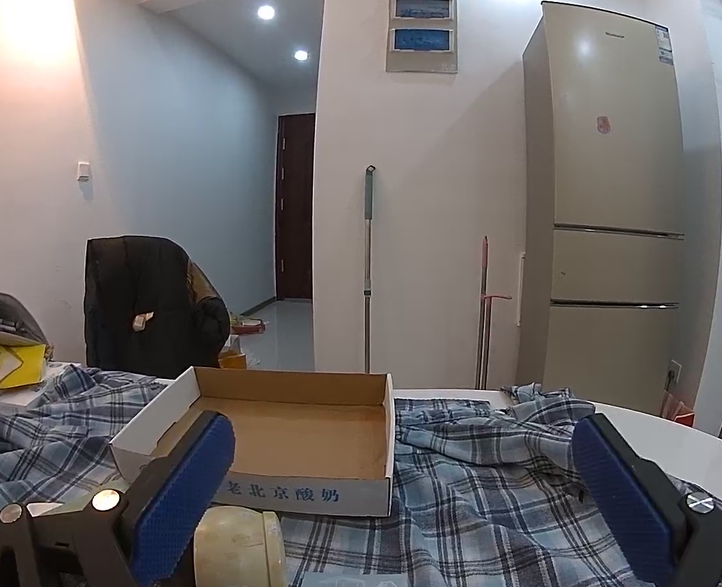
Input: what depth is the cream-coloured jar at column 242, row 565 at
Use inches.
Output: 6.2 in
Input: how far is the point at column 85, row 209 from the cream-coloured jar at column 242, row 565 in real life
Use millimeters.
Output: 2226 mm
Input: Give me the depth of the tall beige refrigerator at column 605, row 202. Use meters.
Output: 1.103 m
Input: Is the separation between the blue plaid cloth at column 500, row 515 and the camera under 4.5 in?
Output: no
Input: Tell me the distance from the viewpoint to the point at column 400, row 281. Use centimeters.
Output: 174.9 cm
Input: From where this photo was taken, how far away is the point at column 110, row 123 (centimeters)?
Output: 184.5 cm
